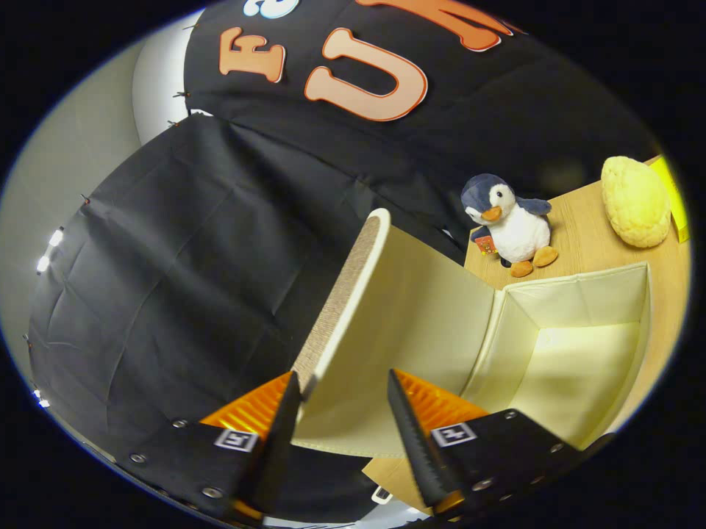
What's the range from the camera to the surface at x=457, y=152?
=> About 546 millimeters
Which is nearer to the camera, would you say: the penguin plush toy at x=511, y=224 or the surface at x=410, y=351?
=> The surface at x=410, y=351
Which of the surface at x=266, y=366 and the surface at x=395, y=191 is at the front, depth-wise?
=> The surface at x=266, y=366
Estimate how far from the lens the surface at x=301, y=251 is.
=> About 745 millimeters
